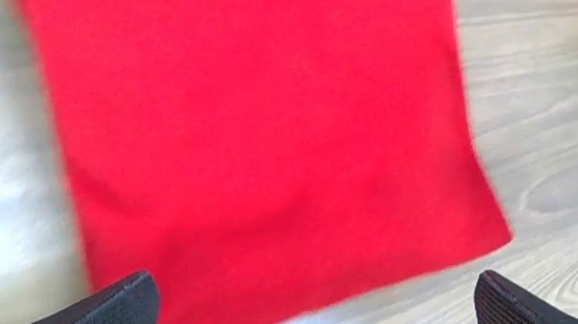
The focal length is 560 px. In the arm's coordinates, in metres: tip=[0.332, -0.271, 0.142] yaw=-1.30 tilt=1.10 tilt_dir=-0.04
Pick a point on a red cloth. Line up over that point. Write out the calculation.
Red cloth: pixel (244, 42)
Where the gripper would land: (202, 288)
Offset right in the image: about 0.016 m
Offset up in the image: about 0.112 m
Image right, in the arm's axes = (cos(yaw), sin(yaw)) = (cos(-1.30), sin(-1.30)) = (0.267, -0.964)
Image up, in the arm's axes = (-sin(yaw), cos(yaw)) = (0.964, 0.267)
Move = offset right * image right + offset up * image up = 0.016 * (0.267, -0.964) + 0.112 * (0.964, 0.267) = (0.112, 0.014) m
New position = tip + move = (0.332, -0.271) + (0.112, 0.014) = (0.444, -0.257) m
Length of the move = sqrt(0.112^2 + 0.014^2) = 0.113 m
Lined up before the move (within 0.02 m)? 0.113 >= 0.02, so no
